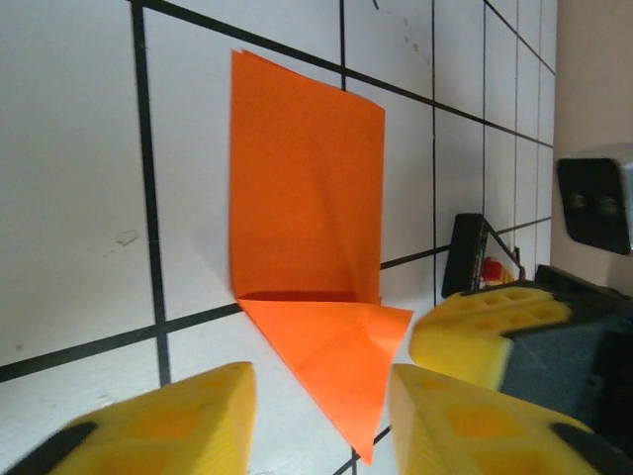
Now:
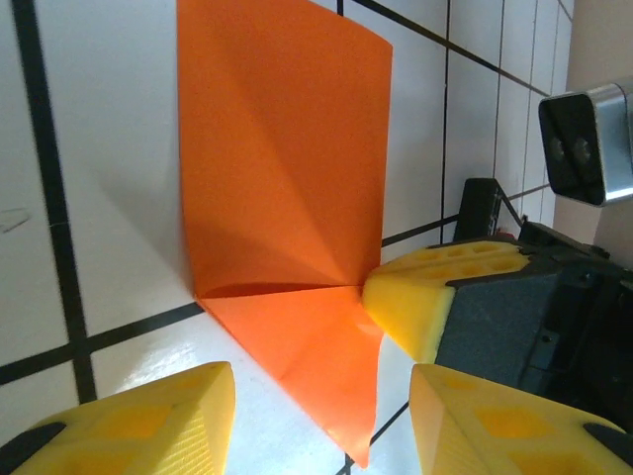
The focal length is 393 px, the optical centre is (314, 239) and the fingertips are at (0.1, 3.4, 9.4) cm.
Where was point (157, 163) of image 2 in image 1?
[215, 202]
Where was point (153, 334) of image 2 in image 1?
[208, 324]
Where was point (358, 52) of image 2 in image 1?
[358, 118]
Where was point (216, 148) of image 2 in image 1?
[254, 192]
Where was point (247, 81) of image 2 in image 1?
[277, 144]
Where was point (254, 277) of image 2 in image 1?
[279, 287]
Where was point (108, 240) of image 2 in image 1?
[182, 255]
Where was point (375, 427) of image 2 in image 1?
[379, 427]
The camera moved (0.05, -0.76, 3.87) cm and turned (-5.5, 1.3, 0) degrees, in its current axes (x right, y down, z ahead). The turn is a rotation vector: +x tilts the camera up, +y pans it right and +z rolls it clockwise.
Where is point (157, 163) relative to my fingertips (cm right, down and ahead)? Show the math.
In image 1: (215, 202)
Lens distortion: small
With the camera's turn undone = (215, 202) rotated by (5.5, -1.3, 0) degrees = (204, 163)
Shift in x = 204 − 157 = 47 px
Pixels from centre = 204 − 314 = -110 px
Depth = (focal length × move right − pixels from centre × move ahead) / shift = (393 × 0.05 − (-110) × 3.87) / 47 = (19.65 − (-425.7)) / 47 = 445.35 / 47 = 9.5 cm
Right of the camera = (x − centre x) × depth / focal length = (157 − 314) × 9.5 / 393 = -3.8 cm
Down from the camera = (y − centre y) × depth / focal length = (163 − 239) × 9.5 / 393 = -1.8 cm
From the fingertips = (right, down, depth) − fingertips = (-3.8, -1.8, 9.5) − (0.1, 3.4, 9.4) = (-3.9, -5.2, 0.1) cm
Is that point where the fingertips would close? no
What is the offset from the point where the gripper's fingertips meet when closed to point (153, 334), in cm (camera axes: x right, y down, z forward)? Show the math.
In image 1: (208, 324)
Lens distortion: small
With the camera's turn undone = (208, 324) rotated by (5.5, -1.3, 0) degrees = (200, 286)
Shift in y = 286 − 334 = -48 px
Pixels from centre = 286 − 239 = 47 px
Depth = (focal length × move down − pixels from centre × move ahead) / shift = (393 × (-0.76) − 47 × 3.87) / (-48) = (-298.68 − 181.89) / (-48) = -480.57 / (-48) = 10.0 cm
Right of the camera = (x − centre x) × depth / focal length = (153 − 314) × 10.0 / 393 = -4.1 cm
Down from the camera = (y − centre y) × depth / focal length = (334 − 239) × 10.0 / 393 = 2.4 cm
From the fingertips = (right, down, depth) − fingertips = (-4.1, 2.4, 10.0) − (0.1, 3.4, 9.4) = (-4.2, -1.0, 0.6) cm
Is that point where the fingertips would close? maybe
